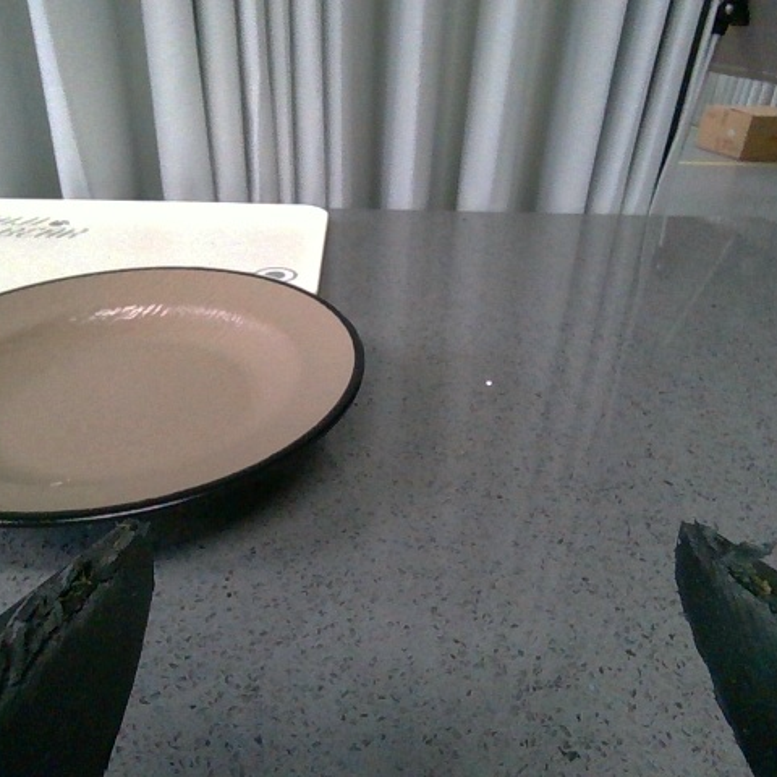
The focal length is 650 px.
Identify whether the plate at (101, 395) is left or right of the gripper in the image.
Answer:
The plate at (101, 395)? left.
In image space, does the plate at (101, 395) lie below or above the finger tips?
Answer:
In the photo, the plate at (101, 395) is above the finger tips.
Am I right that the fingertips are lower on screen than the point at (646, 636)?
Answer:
No.
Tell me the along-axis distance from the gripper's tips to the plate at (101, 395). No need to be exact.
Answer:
Around 21 centimeters to go.
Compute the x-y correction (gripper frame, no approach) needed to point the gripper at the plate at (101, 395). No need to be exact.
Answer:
Go 13 centimeters left and 9 centimeters down.
